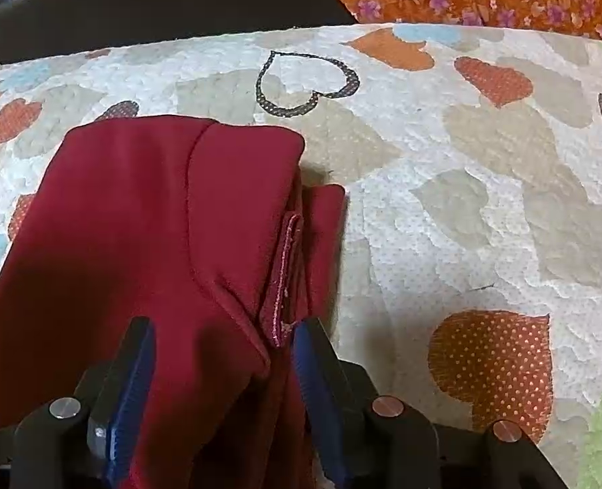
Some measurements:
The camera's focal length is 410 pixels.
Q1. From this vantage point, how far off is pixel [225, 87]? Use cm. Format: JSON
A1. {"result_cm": 39.2}

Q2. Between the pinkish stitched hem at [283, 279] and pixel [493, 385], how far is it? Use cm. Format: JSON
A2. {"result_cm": 13.7}

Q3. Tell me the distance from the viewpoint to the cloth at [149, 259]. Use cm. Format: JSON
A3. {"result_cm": 19.2}

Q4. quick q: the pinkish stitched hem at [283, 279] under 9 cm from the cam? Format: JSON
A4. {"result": false}

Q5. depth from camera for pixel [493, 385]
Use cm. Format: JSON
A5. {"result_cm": 20.8}

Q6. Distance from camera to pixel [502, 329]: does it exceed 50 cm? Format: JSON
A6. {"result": false}

